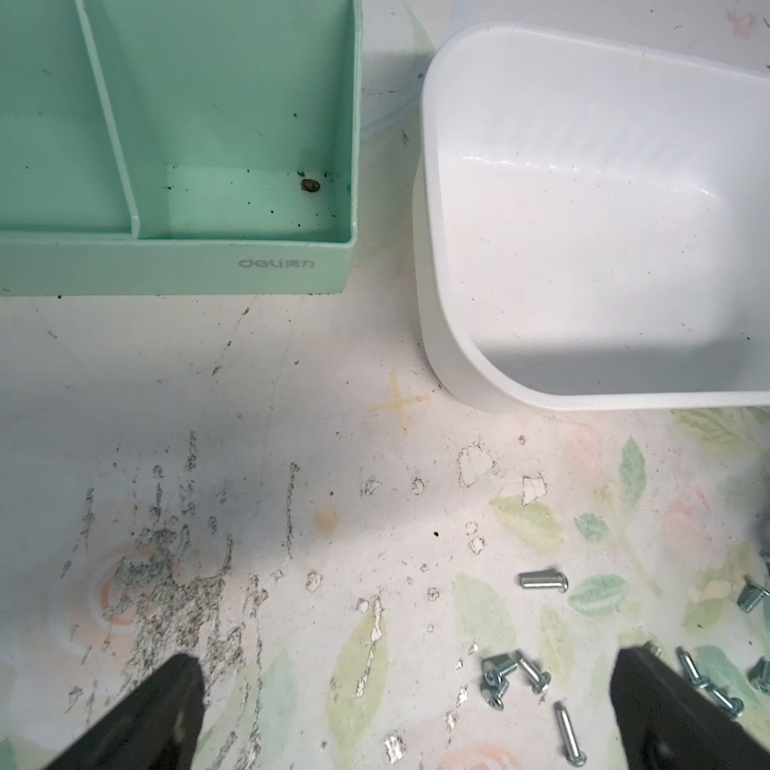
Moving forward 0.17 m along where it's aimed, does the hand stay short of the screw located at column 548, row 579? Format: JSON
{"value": false}
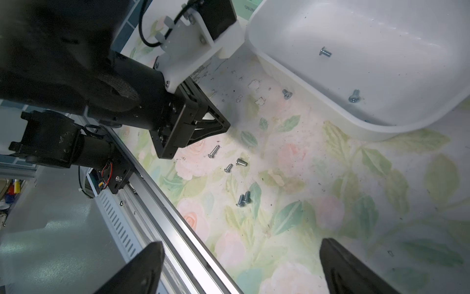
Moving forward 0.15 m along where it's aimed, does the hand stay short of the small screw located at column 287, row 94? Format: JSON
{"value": true}
